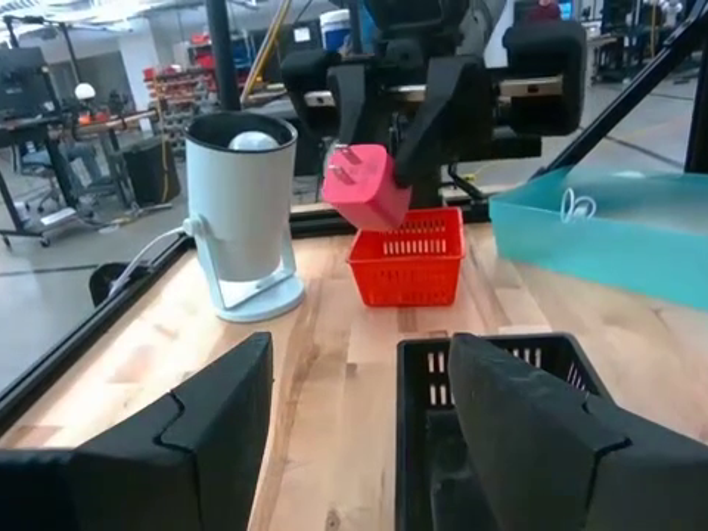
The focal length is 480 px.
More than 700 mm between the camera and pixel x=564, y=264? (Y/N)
N

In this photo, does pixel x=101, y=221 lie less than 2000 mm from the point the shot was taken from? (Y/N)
N

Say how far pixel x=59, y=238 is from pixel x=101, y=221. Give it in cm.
I get 33.2 cm.

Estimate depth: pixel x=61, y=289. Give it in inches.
About 108.4 in.

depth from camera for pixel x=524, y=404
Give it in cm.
I'd say 7.6 cm.

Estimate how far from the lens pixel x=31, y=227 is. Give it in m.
Approximately 3.442 m.

